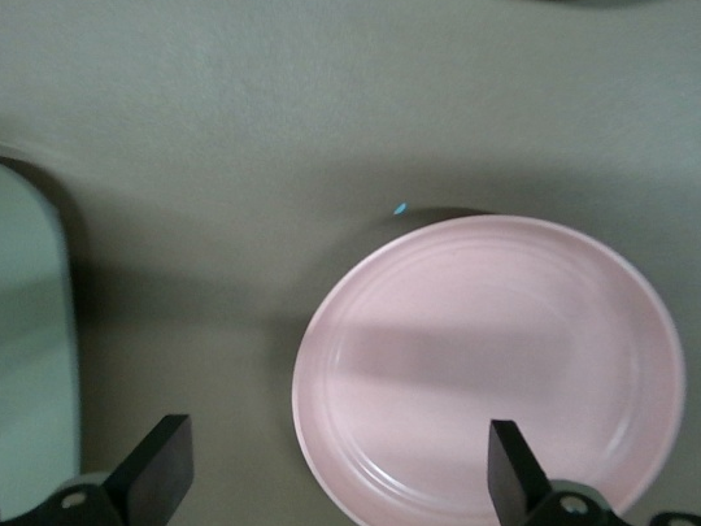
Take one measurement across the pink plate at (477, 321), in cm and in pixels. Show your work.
Physical size ≈ 20.8 cm
Edges: (299, 439), (672, 323)
Size in pixels = sqrt((672 - 299)^2 + (439 - 323)^2) = 391 px
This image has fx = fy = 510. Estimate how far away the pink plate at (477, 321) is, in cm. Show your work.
Depth = focal length * physical size / size in pixels = 510 * 20.8 / 391 = 27.1 cm
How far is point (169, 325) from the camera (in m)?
0.28
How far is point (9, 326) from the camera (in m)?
0.21
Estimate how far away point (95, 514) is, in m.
0.10
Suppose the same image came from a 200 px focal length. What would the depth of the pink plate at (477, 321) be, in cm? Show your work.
Depth = focal length * physical size / size in pixels = 200 * 20.8 / 391 = 10.6 cm
